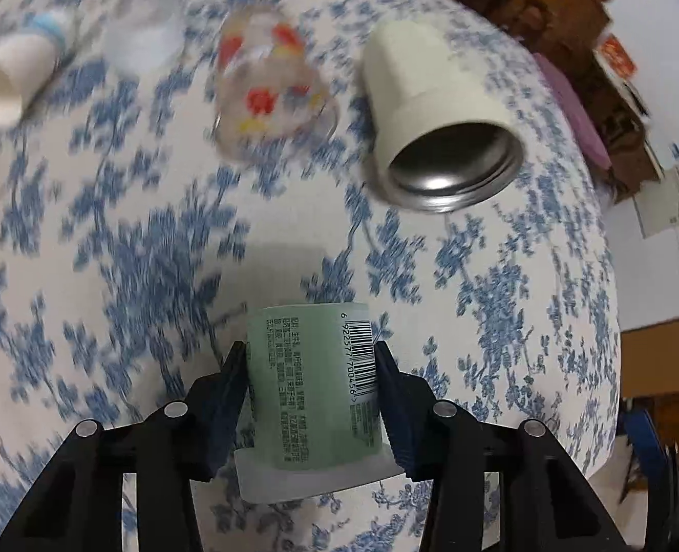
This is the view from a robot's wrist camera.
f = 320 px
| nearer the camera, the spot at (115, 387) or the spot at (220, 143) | the spot at (115, 387) |
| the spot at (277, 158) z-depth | 0.18 m |
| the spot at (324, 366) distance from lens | 0.09 m |
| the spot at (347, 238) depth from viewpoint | 0.18 m |
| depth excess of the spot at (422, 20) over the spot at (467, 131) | 0.13 m |
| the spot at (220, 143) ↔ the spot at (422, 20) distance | 0.36 m |
